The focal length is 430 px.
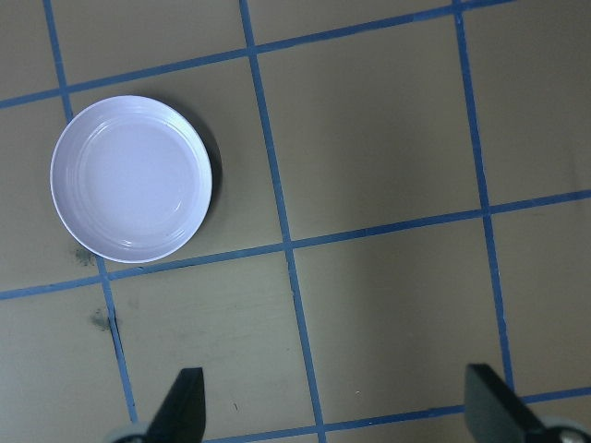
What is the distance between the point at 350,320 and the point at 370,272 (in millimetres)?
65

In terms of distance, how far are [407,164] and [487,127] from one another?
10.1cm

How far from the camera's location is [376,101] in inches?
19.89

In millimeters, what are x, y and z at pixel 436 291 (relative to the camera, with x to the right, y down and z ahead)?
(165, 88, 519)

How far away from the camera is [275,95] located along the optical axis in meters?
0.513

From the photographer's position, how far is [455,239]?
0.512 meters

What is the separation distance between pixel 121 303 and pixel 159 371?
0.101 m

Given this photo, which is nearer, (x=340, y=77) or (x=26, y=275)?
(x=340, y=77)

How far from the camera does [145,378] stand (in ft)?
1.814

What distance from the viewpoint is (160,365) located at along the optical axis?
0.550 metres

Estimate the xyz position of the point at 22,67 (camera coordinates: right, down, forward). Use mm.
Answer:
(-348, -189, 531)

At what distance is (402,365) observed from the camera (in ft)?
1.735

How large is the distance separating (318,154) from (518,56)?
256mm

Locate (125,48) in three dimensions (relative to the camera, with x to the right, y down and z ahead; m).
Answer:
(-0.214, -0.208, 0.520)

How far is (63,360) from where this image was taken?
0.559 metres

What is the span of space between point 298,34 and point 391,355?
1.330 ft

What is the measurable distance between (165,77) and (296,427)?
468 mm

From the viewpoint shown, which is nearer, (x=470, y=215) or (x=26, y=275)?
(x=470, y=215)

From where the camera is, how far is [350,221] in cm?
51.9

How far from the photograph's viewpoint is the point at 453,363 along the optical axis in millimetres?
524
